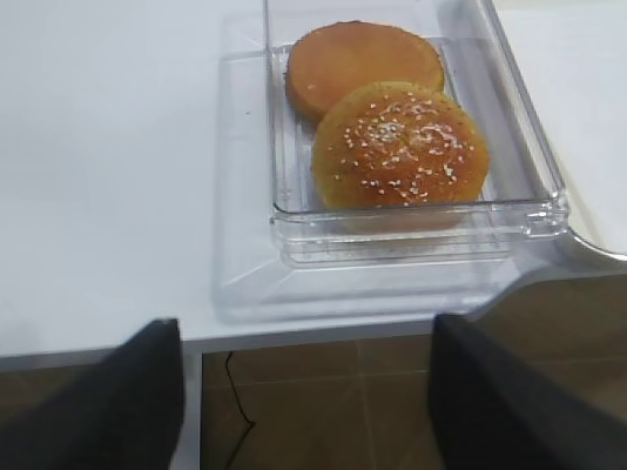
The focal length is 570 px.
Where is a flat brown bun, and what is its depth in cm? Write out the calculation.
Location: (364, 65)
Edges: (287, 83), (431, 44)
Size in pixels = √((431 − 287)² + (83 − 44)²) = 149 px
Real size ≈ 9.5 cm
Distance = focal length × real size ÷ size in pixels = 570 × 9.5 ÷ 149 = 36.3 cm
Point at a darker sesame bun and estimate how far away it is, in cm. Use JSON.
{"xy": [400, 147], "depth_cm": 27.4}
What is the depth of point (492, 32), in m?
0.362
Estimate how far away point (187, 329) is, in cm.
28.2
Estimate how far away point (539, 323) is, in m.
1.180
